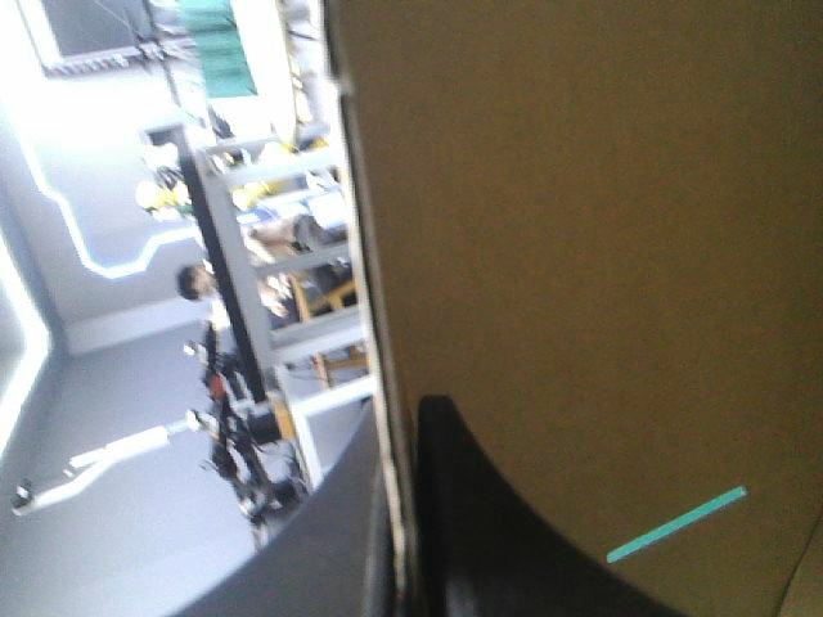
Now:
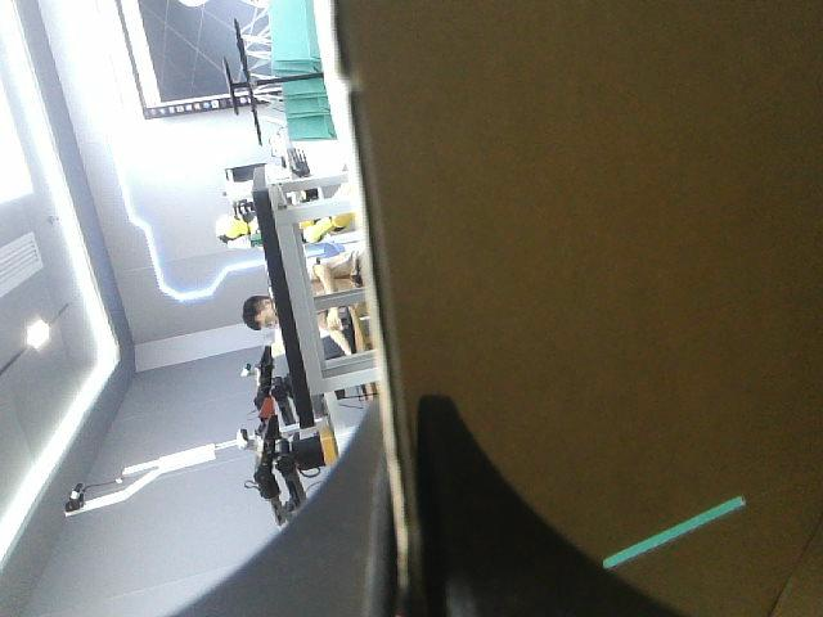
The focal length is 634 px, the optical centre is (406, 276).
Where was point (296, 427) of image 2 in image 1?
[248, 403]
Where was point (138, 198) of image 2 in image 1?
[48, 167]
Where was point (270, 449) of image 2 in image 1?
[226, 429]
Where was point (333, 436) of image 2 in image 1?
[288, 410]
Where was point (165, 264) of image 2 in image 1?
[86, 238]
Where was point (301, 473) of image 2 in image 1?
[259, 450]
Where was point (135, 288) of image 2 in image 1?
[57, 268]
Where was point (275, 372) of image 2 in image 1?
[220, 347]
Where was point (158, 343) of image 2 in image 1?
[90, 323]
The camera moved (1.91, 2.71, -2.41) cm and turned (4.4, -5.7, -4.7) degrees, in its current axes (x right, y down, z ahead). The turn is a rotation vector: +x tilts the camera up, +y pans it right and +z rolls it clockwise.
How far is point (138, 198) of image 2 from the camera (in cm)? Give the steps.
Same point in image 1: (48, 167)
Lens distortion: small
Corrected for the turn = (48, 167) rotated by (-4.4, 5.7, 4.7) degrees = (138, 196)
Shift in y = 196 − 198 = -2 px, too small to triangulate
Estimated depth ≈ 509.0 cm
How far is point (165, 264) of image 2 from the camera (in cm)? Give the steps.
Same point in image 1: (86, 238)
Lens distortion: small
Corrected for the turn = (86, 238) rotated by (-4.4, 5.7, 4.7) degrees = (164, 265)
Shift in x = 164 − 165 = -1 px, too small to triangulate
Estimated depth ≈ 526.0 cm
